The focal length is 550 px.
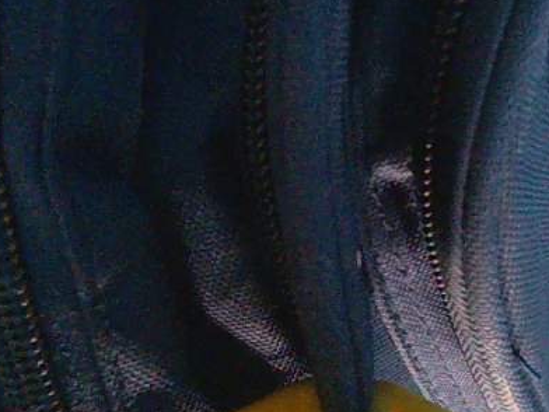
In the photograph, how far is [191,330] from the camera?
0.306 feet

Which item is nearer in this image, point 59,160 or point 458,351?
point 59,160

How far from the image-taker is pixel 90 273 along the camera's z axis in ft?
0.281

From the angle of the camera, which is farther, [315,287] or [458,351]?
[458,351]

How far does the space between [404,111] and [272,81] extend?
0.077 ft

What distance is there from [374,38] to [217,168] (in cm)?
3.1

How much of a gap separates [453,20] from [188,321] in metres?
0.063

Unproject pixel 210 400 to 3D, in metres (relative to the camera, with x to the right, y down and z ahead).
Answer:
(-0.011, 0.034, 0.097)

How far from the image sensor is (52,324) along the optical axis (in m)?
0.086

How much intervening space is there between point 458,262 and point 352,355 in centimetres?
2.8

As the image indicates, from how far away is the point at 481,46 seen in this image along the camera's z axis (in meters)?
0.077

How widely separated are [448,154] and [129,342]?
0.059 metres

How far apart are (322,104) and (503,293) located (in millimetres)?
52

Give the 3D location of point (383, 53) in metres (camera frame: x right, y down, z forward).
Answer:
(0.017, -0.023, 0.082)

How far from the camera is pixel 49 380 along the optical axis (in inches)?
3.42

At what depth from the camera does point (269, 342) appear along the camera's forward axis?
0.300 ft

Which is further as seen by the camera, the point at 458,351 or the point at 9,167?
the point at 458,351

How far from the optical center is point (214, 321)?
92mm

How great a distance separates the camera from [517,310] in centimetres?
9.8

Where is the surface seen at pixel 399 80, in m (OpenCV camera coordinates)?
(0.019, -0.019, 0.082)

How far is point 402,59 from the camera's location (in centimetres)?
8.2
